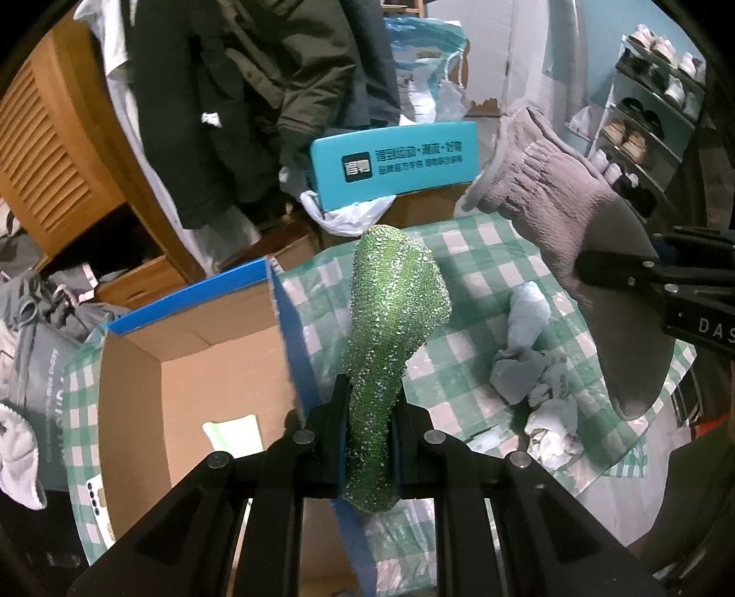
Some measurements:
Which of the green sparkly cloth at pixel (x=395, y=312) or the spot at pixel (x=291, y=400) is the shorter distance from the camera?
the green sparkly cloth at pixel (x=395, y=312)
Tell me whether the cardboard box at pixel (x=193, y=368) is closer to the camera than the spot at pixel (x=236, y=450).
nope
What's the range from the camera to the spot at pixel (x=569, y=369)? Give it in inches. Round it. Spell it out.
eleven inches
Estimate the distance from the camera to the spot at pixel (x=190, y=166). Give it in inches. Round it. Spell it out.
fifteen inches
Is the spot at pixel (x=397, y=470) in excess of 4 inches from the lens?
nope
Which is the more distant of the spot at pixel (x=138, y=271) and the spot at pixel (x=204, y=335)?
the spot at pixel (x=138, y=271)
